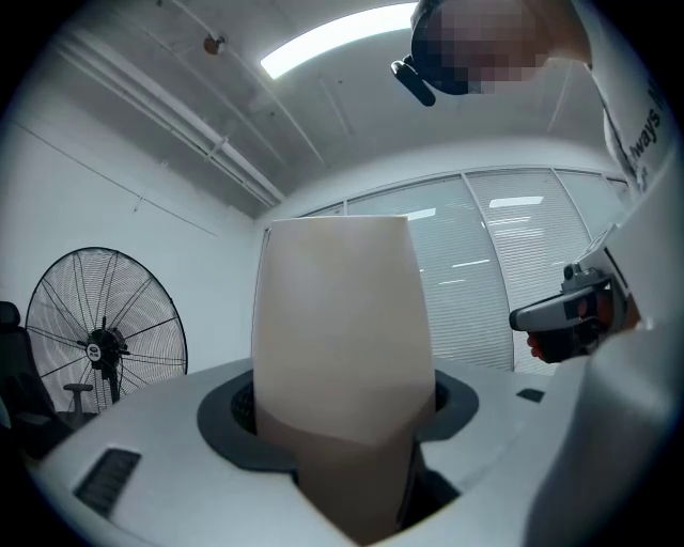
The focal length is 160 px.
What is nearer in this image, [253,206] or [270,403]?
[270,403]

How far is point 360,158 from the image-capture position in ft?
5.64

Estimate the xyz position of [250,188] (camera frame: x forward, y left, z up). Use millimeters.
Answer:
(1737, 1146, 1054)

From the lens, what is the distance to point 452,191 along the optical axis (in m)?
1.17

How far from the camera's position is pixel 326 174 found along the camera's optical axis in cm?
185.9

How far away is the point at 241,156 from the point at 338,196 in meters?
1.15

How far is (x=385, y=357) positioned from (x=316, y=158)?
104.90 inches

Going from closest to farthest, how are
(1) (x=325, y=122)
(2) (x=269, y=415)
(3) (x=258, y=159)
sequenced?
(2) (x=269, y=415)
(1) (x=325, y=122)
(3) (x=258, y=159)

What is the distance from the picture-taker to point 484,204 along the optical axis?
1.02 meters

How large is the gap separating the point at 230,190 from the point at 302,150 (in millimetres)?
1298

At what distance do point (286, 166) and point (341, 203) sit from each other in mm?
1284

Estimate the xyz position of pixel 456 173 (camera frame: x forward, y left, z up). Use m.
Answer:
(1.165, -1.057, 0.911)

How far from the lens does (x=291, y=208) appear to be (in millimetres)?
1917

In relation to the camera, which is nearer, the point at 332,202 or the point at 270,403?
the point at 270,403

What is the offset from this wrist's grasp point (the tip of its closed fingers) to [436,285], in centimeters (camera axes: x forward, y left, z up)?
(92.3, -65.2, -4.1)

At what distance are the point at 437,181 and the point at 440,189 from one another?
4.41 inches

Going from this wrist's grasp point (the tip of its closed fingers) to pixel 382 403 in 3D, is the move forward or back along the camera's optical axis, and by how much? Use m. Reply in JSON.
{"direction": "back", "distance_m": 0.042}

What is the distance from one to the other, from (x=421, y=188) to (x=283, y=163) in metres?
1.93

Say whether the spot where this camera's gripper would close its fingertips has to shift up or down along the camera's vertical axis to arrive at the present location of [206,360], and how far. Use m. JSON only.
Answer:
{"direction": "down", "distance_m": 0.819}

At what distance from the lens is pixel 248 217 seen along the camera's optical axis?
2.12 m

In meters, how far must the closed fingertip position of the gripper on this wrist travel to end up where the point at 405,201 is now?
1.50

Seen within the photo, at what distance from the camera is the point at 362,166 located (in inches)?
65.44

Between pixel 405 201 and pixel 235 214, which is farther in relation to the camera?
pixel 235 214

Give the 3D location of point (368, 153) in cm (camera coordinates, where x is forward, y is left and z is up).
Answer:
(169.9, -31.9, 145.7)

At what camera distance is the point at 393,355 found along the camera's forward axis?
7.2 centimetres

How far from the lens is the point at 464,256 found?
1005mm

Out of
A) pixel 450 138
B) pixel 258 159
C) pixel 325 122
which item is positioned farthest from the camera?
pixel 258 159
